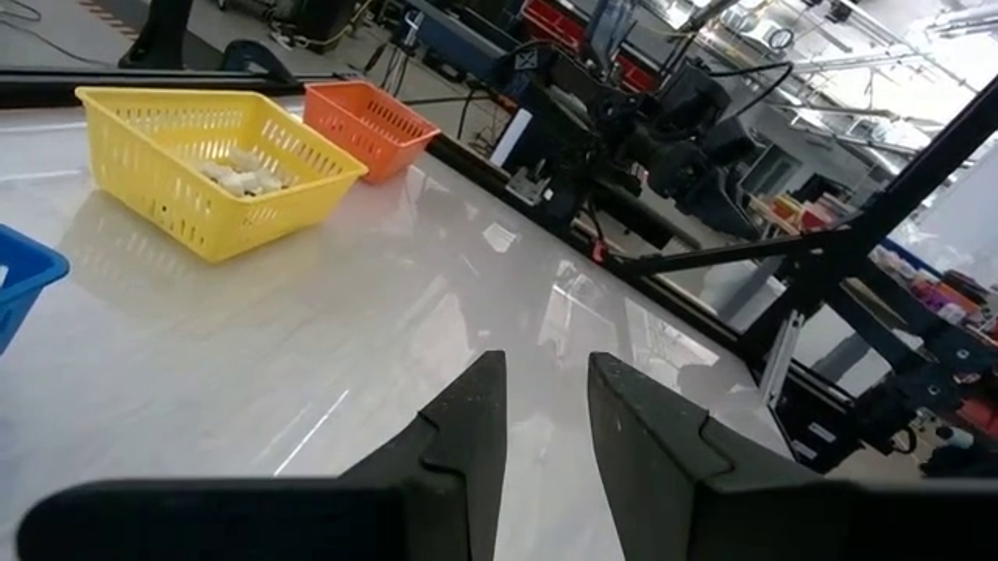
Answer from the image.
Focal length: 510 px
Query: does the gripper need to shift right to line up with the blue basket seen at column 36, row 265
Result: nope
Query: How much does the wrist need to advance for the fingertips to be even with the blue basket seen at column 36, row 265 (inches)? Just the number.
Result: 2.8
